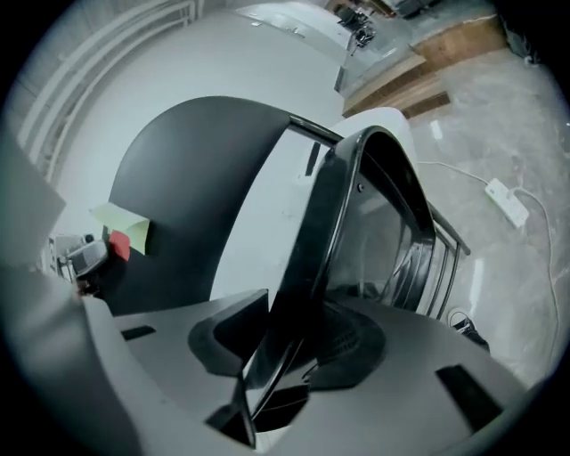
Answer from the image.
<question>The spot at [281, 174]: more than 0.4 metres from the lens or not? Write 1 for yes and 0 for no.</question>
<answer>1</answer>
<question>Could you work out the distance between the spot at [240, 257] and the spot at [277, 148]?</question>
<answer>~0.856 metres</answer>
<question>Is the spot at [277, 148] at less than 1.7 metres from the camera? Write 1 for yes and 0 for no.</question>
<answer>1</answer>
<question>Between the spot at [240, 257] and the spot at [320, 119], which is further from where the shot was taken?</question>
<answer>the spot at [320, 119]</answer>
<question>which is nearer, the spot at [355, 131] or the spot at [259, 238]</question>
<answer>the spot at [355, 131]</answer>
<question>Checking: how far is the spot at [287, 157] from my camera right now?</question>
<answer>~0.986 metres</answer>
